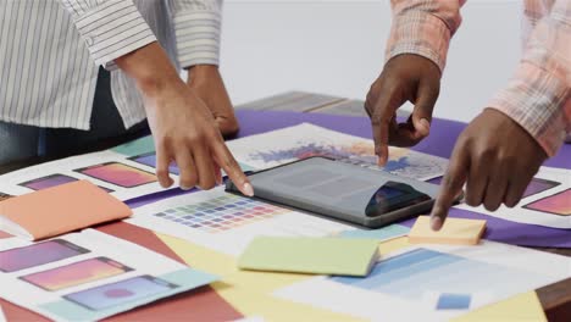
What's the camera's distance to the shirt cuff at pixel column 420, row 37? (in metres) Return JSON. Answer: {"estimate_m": 1.99}
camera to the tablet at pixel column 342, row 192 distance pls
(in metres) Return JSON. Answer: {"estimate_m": 1.80}
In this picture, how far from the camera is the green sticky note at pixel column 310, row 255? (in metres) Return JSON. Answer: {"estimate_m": 1.61}
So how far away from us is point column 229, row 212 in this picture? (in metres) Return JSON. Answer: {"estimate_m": 1.77}
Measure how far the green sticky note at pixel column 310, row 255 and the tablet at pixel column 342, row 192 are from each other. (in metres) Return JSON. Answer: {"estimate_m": 0.20}
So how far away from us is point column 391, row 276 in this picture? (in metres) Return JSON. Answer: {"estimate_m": 1.57}
